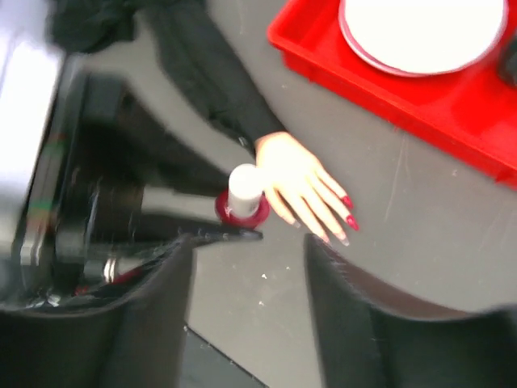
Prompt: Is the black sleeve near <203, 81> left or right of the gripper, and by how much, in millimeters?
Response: left 80 millimeters

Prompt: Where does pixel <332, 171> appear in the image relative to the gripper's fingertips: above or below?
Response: above

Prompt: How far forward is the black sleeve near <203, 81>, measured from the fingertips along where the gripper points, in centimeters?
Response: 36.9 centimeters

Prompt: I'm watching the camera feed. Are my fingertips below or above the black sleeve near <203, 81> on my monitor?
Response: below

